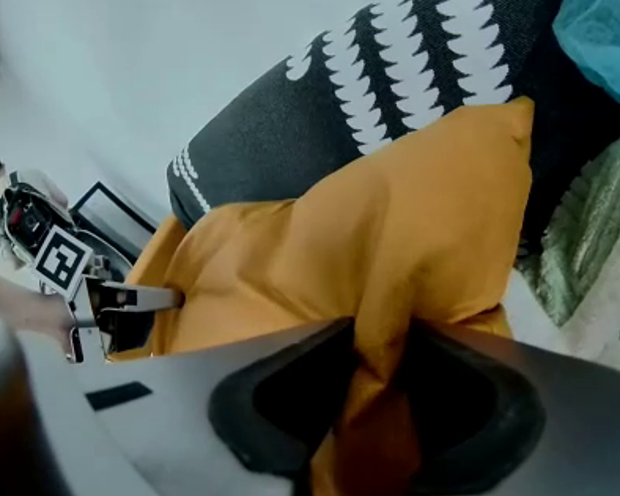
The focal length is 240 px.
Report the depth value at the spot at pixel (x=230, y=24).
=> 272 mm
Estimate how far from the lens the spot at pixel (x=301, y=35) is.
=> 243 mm
Is the spot at pixel (x=280, y=156) more in the foreground than the spot at pixel (x=280, y=189)? Write 1 for yes and 0 for no.
=> 1
For this image, determine the depth of the spot at pixel (x=603, y=200).
=> 82 mm
quick check: the spot at pixel (x=238, y=68) or the spot at pixel (x=181, y=173) closer to cam?
=> the spot at pixel (x=238, y=68)
